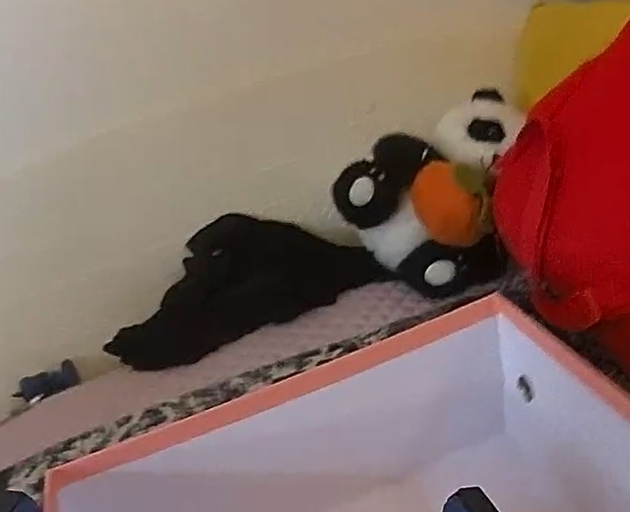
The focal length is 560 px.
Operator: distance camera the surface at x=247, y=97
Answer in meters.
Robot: 0.766 meters
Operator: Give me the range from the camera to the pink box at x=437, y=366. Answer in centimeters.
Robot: 39.3 centimeters
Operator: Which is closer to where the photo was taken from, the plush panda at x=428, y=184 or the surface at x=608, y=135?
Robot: The surface at x=608, y=135
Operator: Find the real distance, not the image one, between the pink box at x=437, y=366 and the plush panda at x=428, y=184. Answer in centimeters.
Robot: 29.9 centimeters
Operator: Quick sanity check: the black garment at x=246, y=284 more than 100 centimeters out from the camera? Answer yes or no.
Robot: No
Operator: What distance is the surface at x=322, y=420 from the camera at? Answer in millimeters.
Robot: 378 millimeters
